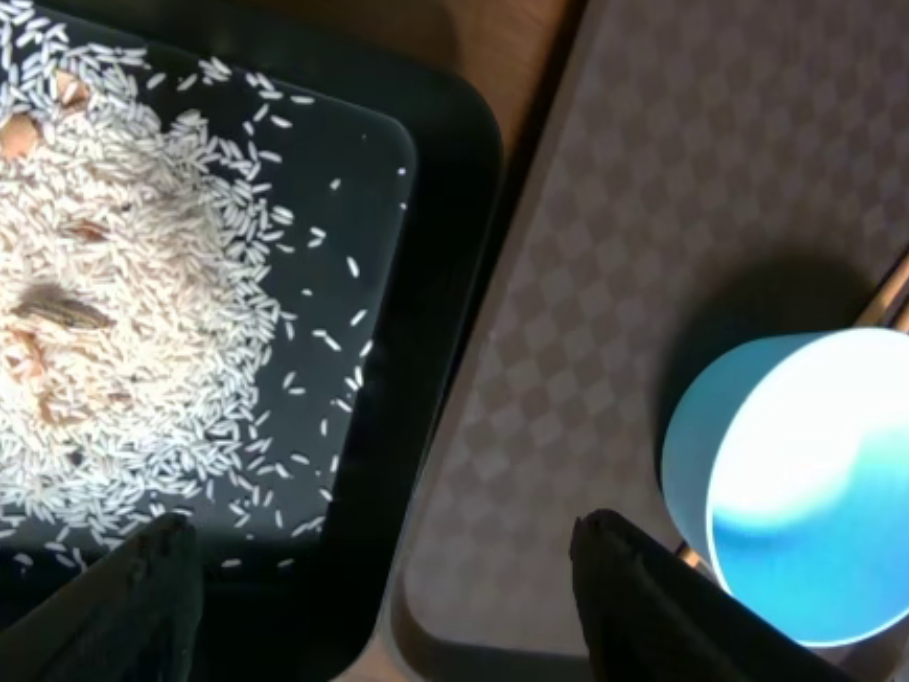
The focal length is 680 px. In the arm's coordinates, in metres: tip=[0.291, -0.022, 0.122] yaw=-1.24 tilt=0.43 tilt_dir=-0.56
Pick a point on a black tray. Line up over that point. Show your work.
Black tray: pixel (398, 118)
Going straight down, the gripper lands at: (243, 338)
Error right in the image ≈ 0.050 m
Error up in the image ≈ 0.068 m
Image right, in the arm's axes = (cos(yaw), sin(yaw)) = (cos(-1.24), sin(-1.24)) = (0.325, -0.946)
Image up, in the arm's axes = (-sin(yaw), cos(yaw)) = (0.946, 0.325)
Move = error right × image right + error up × image up = 0.050 × (0.325, -0.946) + 0.068 × (0.946, 0.325) = (0.081, -0.025) m
New position = tip + move = (0.291, -0.022) + (0.081, -0.025) = (0.372, -0.047) m
Distance to move = √(0.081² + (-0.025)²) = 0.085 m
Lined up before the move (within 0.02 m)? 0.085 ≥ 0.02, so no
